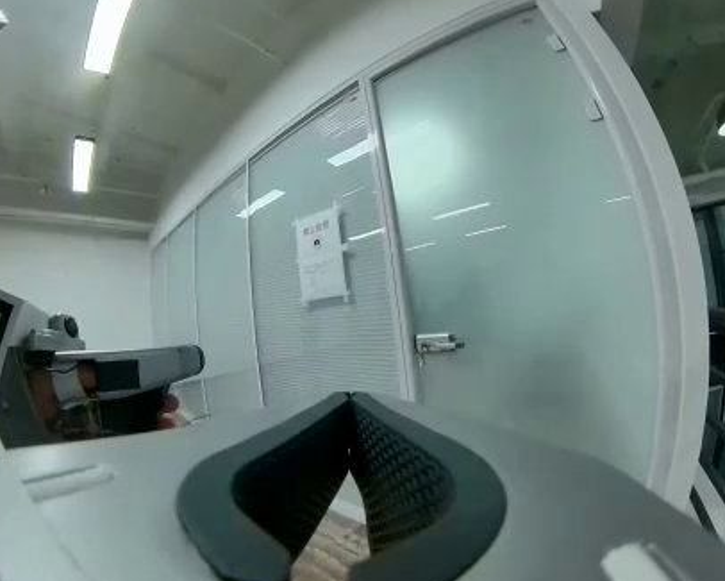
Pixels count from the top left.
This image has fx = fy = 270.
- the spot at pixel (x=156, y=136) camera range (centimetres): 266.8
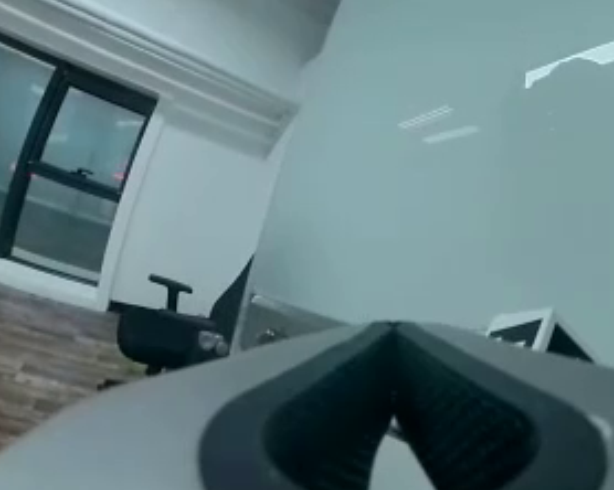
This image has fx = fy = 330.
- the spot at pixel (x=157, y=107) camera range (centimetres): 256.4
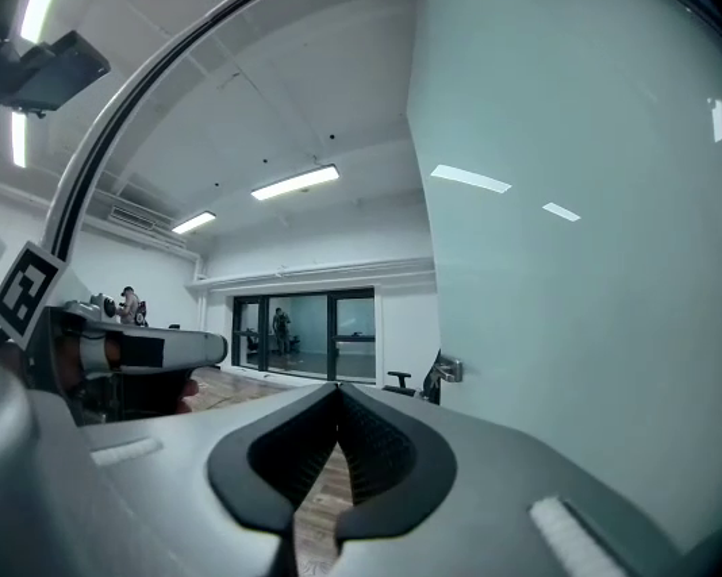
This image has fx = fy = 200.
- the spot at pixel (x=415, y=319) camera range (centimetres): 304.1
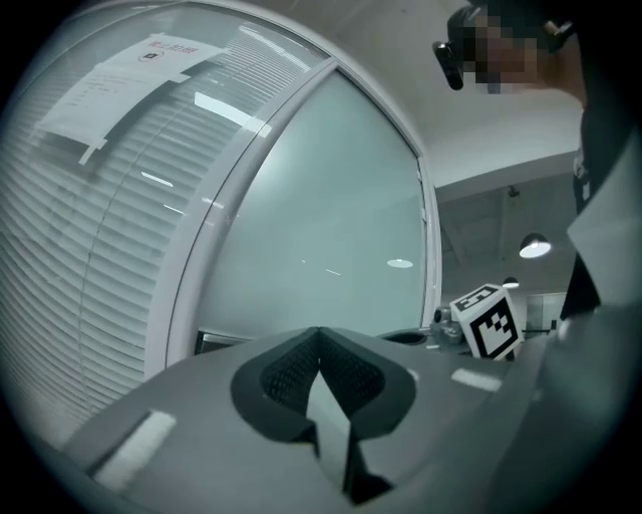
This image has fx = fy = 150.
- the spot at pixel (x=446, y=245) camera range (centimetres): 352.2
